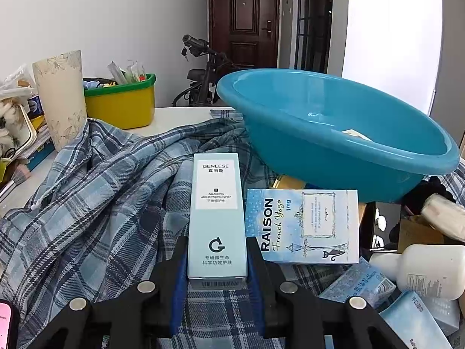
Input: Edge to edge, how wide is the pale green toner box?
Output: 2.7 cm
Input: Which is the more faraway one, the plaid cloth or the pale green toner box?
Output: the plaid cloth
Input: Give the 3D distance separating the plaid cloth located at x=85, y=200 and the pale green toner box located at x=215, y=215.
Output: 12.1 cm
